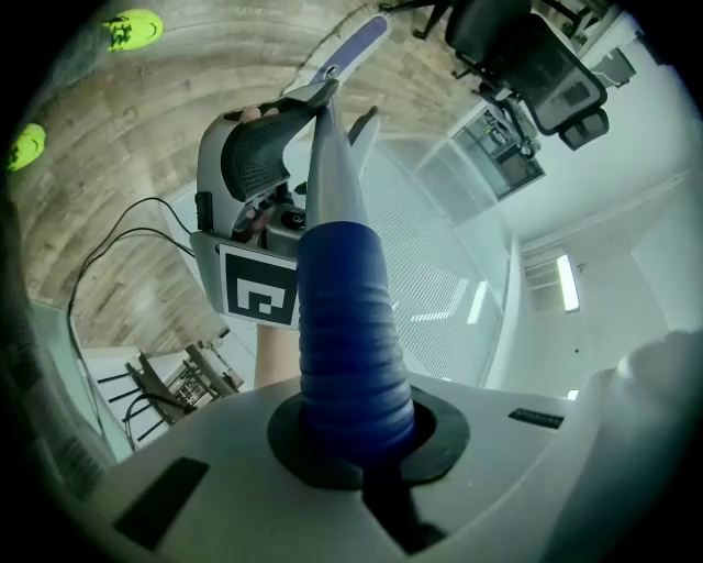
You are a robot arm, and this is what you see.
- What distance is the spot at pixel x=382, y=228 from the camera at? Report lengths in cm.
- Maybe 106.6cm.
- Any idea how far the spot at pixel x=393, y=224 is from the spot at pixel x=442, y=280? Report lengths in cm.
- That's roughly 56.0cm.
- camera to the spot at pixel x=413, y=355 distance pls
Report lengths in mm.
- I'd estimate 884mm.
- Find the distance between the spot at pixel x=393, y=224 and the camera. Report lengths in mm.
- It's about 1124mm away.
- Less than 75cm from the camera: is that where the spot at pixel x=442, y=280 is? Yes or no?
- no
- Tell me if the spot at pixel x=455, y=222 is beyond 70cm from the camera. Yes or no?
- yes
